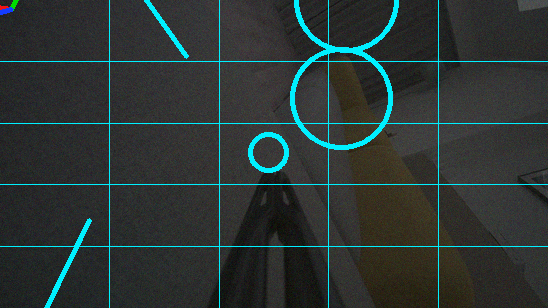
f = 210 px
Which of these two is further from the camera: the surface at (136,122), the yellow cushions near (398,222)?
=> yellow cushions near (398,222)
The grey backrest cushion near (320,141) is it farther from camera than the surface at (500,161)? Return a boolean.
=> False
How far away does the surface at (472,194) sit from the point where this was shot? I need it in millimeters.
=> 1459
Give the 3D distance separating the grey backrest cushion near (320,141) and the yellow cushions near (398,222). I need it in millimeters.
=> 528
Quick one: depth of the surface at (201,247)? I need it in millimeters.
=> 149
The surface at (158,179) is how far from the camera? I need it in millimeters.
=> 139
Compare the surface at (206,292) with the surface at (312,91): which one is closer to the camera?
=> surface at (206,292)
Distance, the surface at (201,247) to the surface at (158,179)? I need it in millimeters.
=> 57
